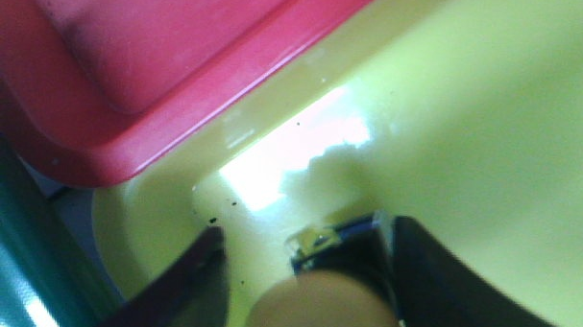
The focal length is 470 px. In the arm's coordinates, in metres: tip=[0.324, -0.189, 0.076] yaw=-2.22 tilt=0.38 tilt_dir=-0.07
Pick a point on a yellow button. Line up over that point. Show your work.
Yellow button: pixel (327, 324)
Spot straight below the gripper: (316, 260)
Gap right in the picture: about 0.006 m
Gap up in the picture: about -0.008 m
Picture right, in the arm's axes = (cos(yaw), sin(yaw)) = (cos(-2.22), sin(-2.22)) = (-0.605, -0.797)
Picture up, in the arm's axes = (-sin(yaw), cos(yaw)) = (0.797, -0.605)
Move = gap right * picture right + gap up * picture up = 0.006 * (-0.605, -0.797) + (-0.008) * (0.797, -0.605) = (-0.010, 0.000) m
Target = tip + move = (0.324, -0.189) + (-0.010, 0.000) = (0.314, -0.189) m
Length of the move = sqrt((-0.010)^2 + 0.000^2) = 0.010 m
Lined up before the move (within 0.02 m)? 0.010 < 0.02, so yes
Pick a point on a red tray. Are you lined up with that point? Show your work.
Red tray: pixel (211, 8)
Spot straight below the gripper: (316, 260)
Gap right in the picture: about -0.051 m
Gap up in the picture: about 0.077 m
Picture right, in the arm's axes = (cos(yaw), sin(yaw)) = (cos(-2.22), sin(-2.22)) = (-0.605, -0.797)
Picture up, in the arm's axes = (-sin(yaw), cos(yaw)) = (0.797, -0.605)
Move = gap right * picture right + gap up * picture up = -0.051 * (-0.605, -0.797) + 0.077 * (0.797, -0.605) = (0.092, -0.006) m
Target = tip + move = (0.324, -0.189) + (0.092, -0.006) = (0.416, -0.195) m
Length of the move = sqrt(0.092^2 + (-0.006)^2) = 0.092 m
Lined up (within 0.02 m)? 0.092 >= 0.02, so no
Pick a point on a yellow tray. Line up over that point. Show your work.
Yellow tray: pixel (479, 84)
Spot straight below the gripper: (316, 260)
Gap right in the picture: about 0.046 m
Gap up in the picture: about 0.045 m
Picture right, in the arm's axes = (cos(yaw), sin(yaw)) = (cos(-2.22), sin(-2.22)) = (-0.605, -0.797)
Picture up, in the arm's axes = (-sin(yaw), cos(yaw)) = (0.797, -0.605)
Move = gap right * picture right + gap up * picture up = 0.046 * (-0.605, -0.797) + 0.045 * (0.797, -0.605) = (0.008, -0.064) m
Target = tip + move = (0.324, -0.189) + (0.008, -0.064) = (0.332, -0.253) m
Length of the move = sqrt(0.008^2 + (-0.064)^2) = 0.064 m
Lined up before the move (within 0.02 m)? 0.064 >= 0.02, so no
